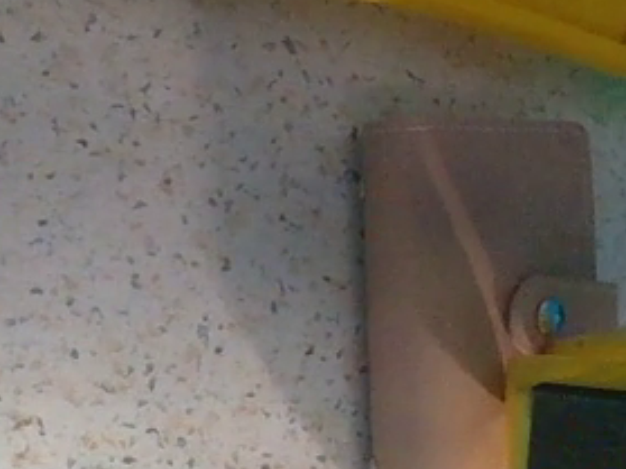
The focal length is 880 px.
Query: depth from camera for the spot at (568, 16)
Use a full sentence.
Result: The estimated depth of the spot at (568, 16) from the camera is 23.7cm.
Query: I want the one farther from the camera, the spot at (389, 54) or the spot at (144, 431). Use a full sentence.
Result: Looking at the spot at (389, 54) and the spot at (144, 431), the one further back is the spot at (389, 54).
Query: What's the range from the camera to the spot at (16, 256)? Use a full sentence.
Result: In this image, the depth of the spot at (16, 256) is roughly 19.2cm.
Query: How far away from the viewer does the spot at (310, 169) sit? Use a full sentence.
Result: The distance from the camera to the spot at (310, 169) is 23.4cm.
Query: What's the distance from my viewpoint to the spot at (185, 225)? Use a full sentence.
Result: The distance between the lens and the spot at (185, 225) is 21.5cm.
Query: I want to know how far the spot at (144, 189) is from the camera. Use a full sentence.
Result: From the viewpoint of this photo, the spot at (144, 189) is 21.0cm away.
